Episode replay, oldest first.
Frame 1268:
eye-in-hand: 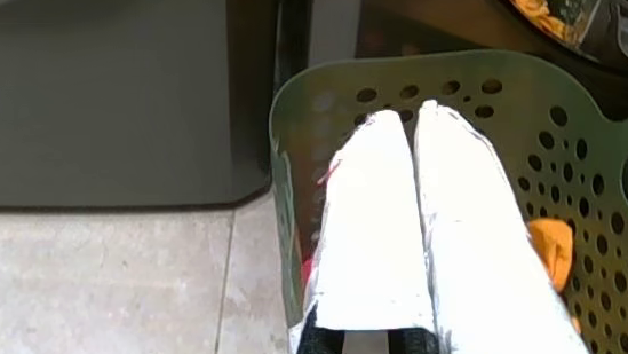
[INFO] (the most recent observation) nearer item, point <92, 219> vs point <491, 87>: Point <491, 87>.
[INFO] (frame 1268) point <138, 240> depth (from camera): 87 cm.
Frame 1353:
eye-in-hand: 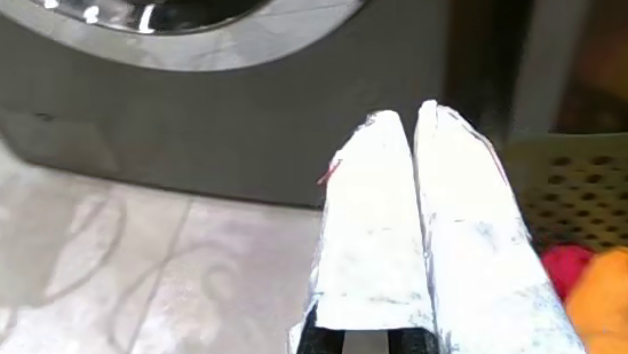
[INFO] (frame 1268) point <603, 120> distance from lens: 60 cm.
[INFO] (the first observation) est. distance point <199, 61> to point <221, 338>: 30 cm.
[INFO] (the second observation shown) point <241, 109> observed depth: 85 cm.
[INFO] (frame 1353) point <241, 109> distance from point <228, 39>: 12 cm.
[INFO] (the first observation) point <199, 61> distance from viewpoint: 72 cm.
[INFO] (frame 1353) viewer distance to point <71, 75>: 86 cm.
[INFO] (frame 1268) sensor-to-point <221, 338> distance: 80 cm.
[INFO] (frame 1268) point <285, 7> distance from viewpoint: 73 cm.
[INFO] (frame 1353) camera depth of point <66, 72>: 86 cm.
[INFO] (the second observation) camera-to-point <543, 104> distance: 73 cm.
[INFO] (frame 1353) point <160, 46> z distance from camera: 77 cm.
